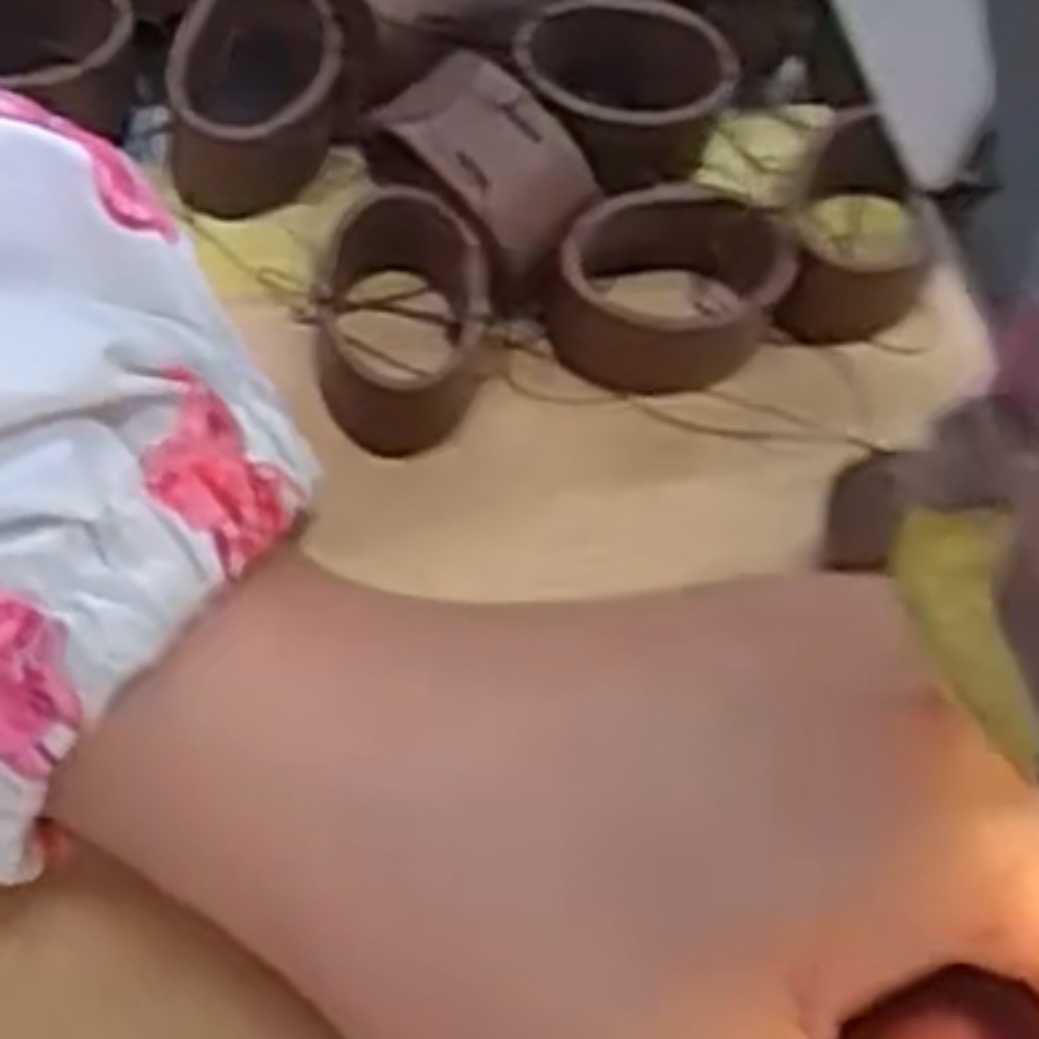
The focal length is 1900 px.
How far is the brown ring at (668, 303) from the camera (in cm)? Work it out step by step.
Opposite edges: (547, 287), (786, 287)
Physical span ≈ 3.3 cm
Span in the image = 786 − 547 = 239 px
Depth = focal length × physical span ÷ span in the image = 1900 × 3.3 ÷ 239 = 26.2 cm
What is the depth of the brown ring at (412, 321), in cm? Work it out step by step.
Opposite edges: (401, 185), (401, 459)
Physical span ≈ 3.8 cm
Span in the image = 459 − 185 = 274 px
Depth = focal length × physical span ÷ span in the image = 1900 × 3.8 ÷ 274 = 26.4 cm
